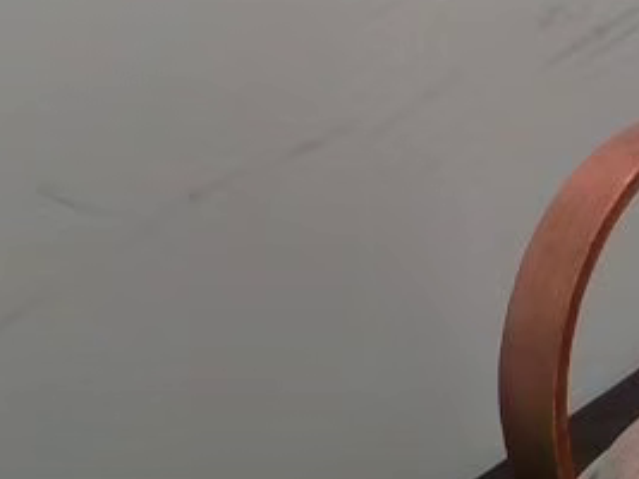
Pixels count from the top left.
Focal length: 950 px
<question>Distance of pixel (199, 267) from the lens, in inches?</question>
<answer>15.7 inches</answer>
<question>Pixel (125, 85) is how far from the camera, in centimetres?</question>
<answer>37.6 centimetres</answer>
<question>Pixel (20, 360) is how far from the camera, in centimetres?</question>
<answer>39.4 centimetres</answer>
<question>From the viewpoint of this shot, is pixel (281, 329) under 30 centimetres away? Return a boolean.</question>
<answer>false</answer>
